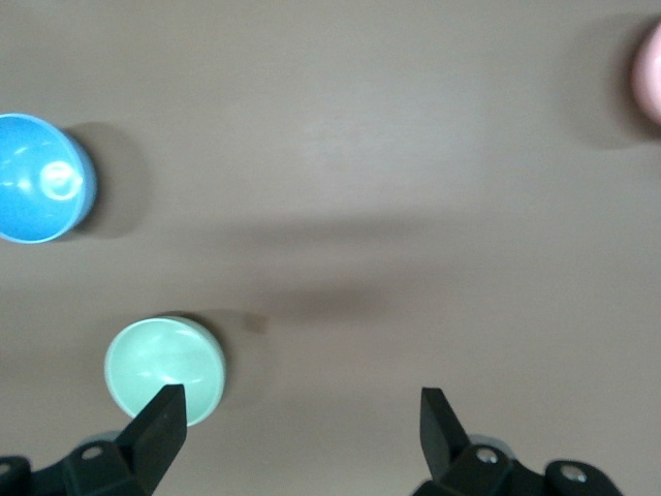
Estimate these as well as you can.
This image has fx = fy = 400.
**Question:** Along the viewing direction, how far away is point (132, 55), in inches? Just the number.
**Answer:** 17

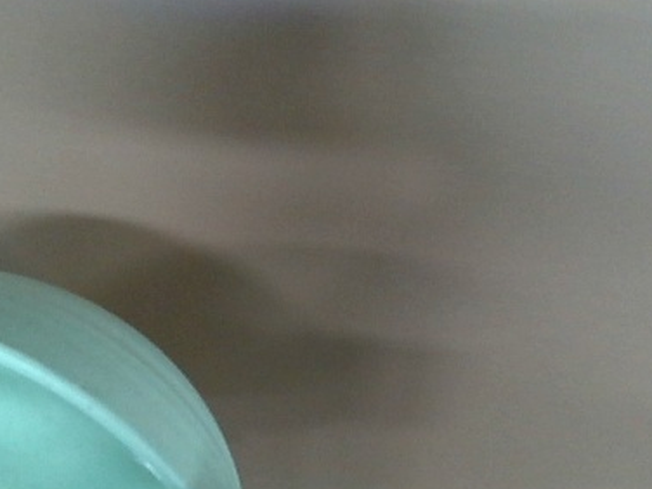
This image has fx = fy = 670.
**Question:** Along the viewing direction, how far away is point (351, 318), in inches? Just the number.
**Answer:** 8

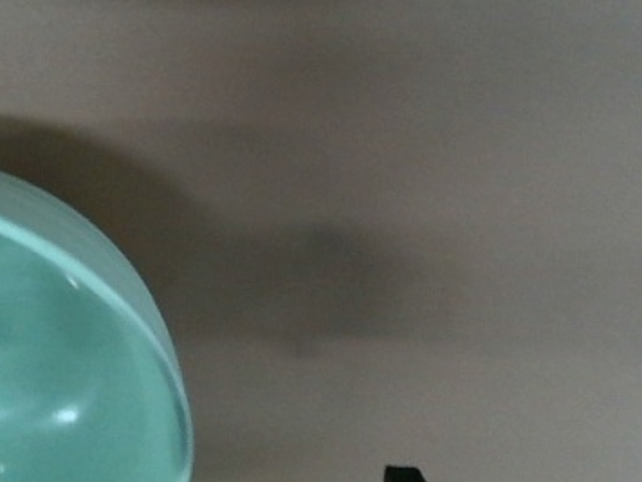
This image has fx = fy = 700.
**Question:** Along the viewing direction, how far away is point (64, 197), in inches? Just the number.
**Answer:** 7

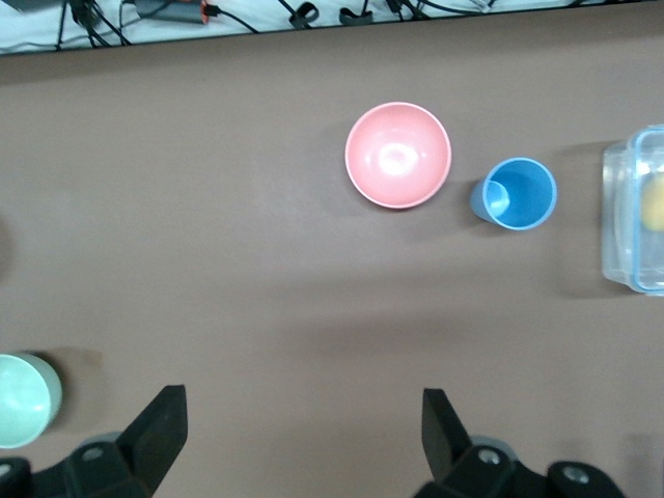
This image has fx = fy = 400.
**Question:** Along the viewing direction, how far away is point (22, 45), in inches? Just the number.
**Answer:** 23

